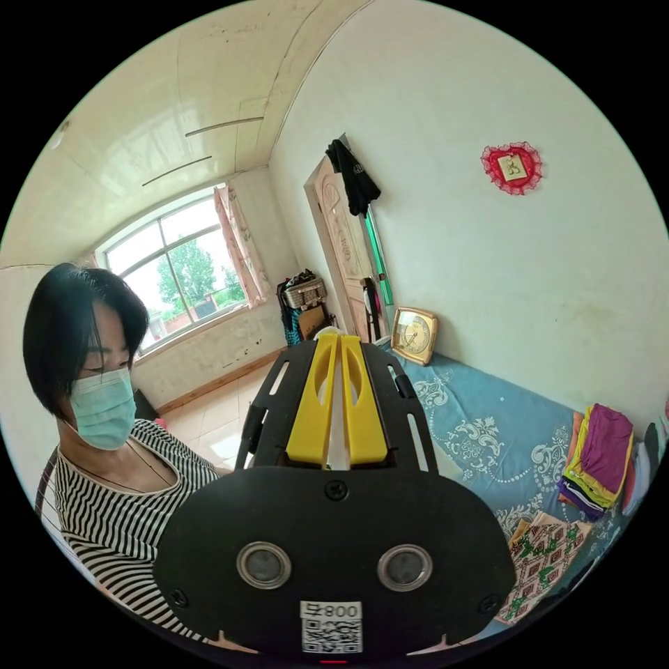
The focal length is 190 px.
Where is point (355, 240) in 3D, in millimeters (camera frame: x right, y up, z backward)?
(153, 852, -1538)

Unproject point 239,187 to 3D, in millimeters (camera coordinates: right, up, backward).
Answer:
(-1643, 2559, -2433)

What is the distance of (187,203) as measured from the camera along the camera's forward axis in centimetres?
237.3

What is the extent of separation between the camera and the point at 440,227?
900 mm

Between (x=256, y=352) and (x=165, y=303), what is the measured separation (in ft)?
6.527

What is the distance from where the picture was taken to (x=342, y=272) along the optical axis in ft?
7.368

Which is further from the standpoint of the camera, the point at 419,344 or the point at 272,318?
the point at 272,318

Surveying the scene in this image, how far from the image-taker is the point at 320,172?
156.1 centimetres

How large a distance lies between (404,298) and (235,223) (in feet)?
9.585

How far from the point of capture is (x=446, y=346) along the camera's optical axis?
4.083ft

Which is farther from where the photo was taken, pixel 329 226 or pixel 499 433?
pixel 329 226

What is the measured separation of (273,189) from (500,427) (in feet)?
13.346

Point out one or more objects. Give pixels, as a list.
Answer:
- shirt [605,449]
- patterned cloth [543,550]

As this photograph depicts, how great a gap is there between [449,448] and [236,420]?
2.482 meters

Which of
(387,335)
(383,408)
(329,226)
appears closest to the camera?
(383,408)

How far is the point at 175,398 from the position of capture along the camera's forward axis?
289.0cm

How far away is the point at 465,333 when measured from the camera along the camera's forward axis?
1.058 m

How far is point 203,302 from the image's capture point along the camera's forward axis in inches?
116.63
